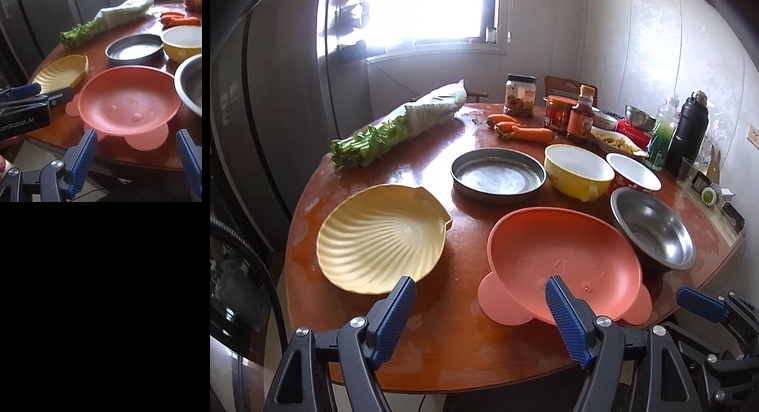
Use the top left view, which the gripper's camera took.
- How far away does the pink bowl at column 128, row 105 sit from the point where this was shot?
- 0.236 m
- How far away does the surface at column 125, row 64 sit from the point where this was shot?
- 0.306 m
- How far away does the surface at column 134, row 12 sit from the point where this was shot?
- 0.526 m
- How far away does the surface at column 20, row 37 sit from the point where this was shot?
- 1.304 m
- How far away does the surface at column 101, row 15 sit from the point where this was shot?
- 0.489 m
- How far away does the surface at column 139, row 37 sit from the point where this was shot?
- 0.385 m
